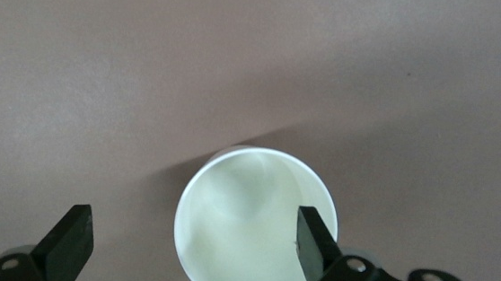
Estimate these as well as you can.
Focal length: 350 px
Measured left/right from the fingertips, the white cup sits 24 millimeters right.
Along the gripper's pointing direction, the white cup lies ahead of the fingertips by 77 millimeters.
